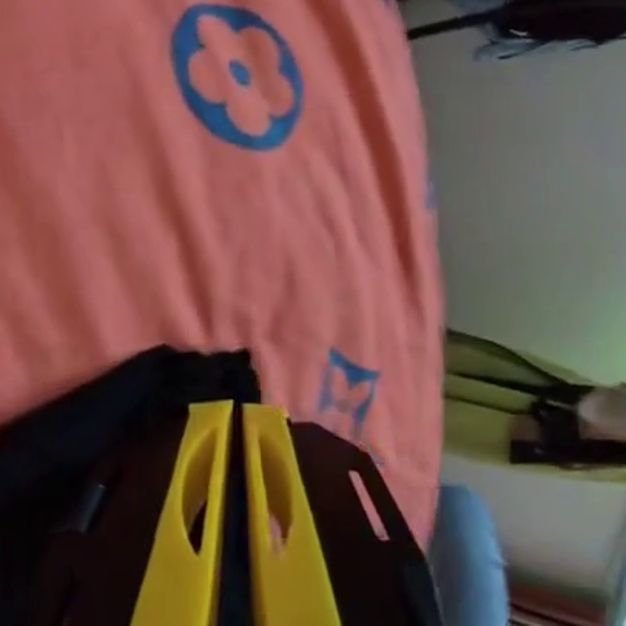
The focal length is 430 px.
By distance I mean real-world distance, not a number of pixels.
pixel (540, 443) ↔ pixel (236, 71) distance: 1016 millimetres
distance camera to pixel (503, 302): 1314 millimetres
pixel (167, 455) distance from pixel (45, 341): 75 millimetres
